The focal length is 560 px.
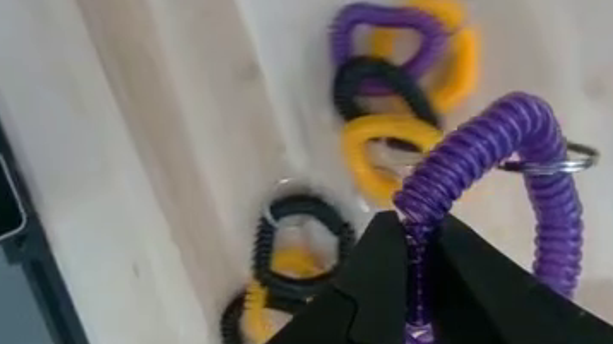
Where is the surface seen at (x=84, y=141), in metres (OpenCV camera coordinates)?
(-0.110, -0.016, 0.294)

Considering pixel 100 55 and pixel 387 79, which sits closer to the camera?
pixel 387 79

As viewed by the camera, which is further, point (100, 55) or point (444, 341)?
point (100, 55)

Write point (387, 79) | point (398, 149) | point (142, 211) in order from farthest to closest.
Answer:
point (142, 211)
point (398, 149)
point (387, 79)

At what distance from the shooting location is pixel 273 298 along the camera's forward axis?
0.28m

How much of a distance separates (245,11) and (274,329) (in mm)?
155

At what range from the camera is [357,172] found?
252mm

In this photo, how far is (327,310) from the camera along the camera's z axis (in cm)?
6.8

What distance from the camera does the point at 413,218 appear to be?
9.9 cm

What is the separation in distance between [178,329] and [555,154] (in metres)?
0.24

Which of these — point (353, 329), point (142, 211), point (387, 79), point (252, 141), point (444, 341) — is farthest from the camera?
point (142, 211)

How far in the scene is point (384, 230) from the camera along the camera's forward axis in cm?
9.6

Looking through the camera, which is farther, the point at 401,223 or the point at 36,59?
the point at 36,59

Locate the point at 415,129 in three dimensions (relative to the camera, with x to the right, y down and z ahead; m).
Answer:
(0.046, -0.018, 0.230)

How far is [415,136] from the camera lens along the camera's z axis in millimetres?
231

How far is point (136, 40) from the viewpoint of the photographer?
0.904 ft

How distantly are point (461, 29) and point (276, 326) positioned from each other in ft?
0.55

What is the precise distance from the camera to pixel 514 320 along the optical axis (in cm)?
6.3

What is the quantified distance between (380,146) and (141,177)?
0.401 feet

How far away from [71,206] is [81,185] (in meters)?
0.01

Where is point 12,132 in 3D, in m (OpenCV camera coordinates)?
(-0.148, -0.021, 0.302)

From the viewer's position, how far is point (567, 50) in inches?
9.09

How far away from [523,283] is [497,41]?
18.8 cm
